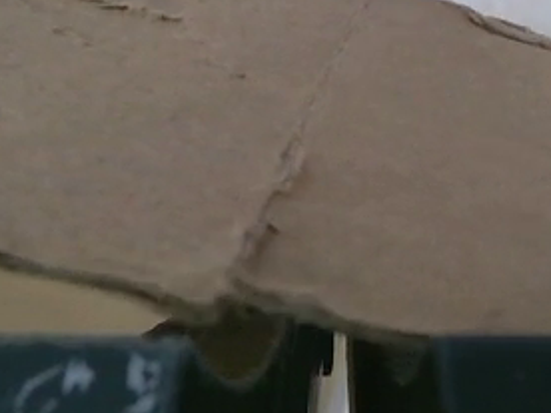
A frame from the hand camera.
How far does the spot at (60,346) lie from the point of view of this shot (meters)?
0.036 meters

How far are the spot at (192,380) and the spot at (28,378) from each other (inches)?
0.3 inches

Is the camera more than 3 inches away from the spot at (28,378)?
nope

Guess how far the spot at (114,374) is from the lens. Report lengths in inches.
1.4 inches

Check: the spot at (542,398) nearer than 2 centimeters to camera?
nope

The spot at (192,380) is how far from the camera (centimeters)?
3.9 centimeters

